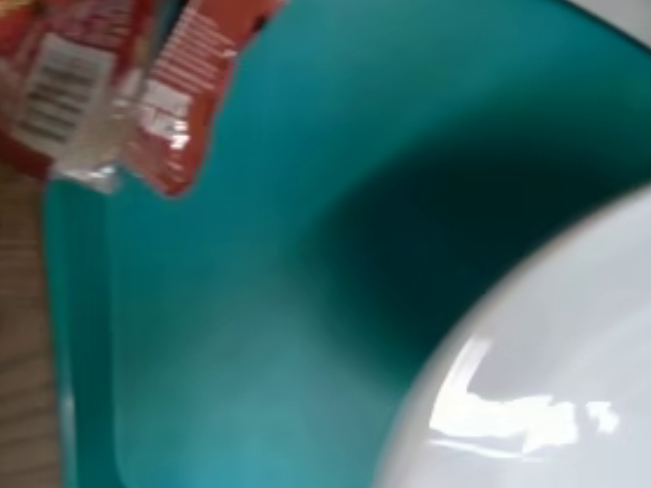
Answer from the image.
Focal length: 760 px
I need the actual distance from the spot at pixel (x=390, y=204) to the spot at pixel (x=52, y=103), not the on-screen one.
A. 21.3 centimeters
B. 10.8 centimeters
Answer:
B
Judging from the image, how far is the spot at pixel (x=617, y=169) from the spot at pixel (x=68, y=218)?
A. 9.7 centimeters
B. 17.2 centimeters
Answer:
B
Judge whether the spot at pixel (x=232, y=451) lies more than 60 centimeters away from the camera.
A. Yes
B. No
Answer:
B
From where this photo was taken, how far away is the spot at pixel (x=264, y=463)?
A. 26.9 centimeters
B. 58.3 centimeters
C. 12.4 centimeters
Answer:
A
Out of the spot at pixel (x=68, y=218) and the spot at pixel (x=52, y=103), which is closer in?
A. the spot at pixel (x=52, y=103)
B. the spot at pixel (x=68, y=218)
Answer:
A
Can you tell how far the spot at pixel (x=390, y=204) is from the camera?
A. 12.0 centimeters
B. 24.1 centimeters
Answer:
B
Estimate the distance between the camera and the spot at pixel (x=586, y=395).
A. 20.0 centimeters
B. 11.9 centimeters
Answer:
A
